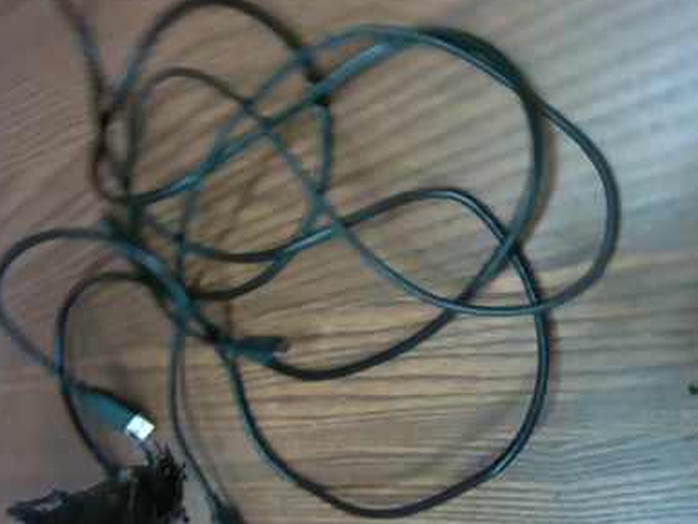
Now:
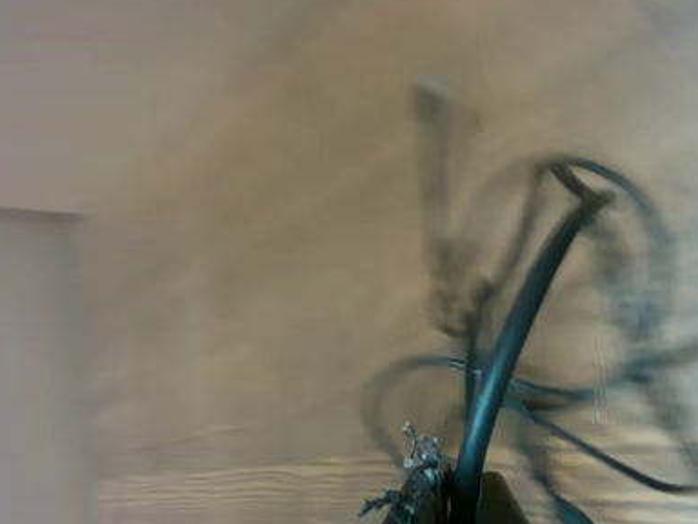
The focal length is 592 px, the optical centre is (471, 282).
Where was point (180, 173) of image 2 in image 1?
out of view
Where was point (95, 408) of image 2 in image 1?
out of view
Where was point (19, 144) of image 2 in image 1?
out of view
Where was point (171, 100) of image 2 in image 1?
out of view
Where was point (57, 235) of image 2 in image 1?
out of view
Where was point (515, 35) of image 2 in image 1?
out of view
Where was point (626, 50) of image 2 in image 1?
out of view
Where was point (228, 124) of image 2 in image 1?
out of view
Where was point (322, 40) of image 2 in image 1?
out of view
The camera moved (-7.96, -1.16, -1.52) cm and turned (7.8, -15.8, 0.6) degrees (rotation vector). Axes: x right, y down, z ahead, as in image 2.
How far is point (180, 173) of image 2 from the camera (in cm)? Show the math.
Same point in image 1: out of view, so can't triangulate
Depth by eye ≈ 57.9 cm
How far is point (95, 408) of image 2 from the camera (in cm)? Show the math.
Same point in image 1: out of view, so can't triangulate
Depth by eye ≈ 74.5 cm
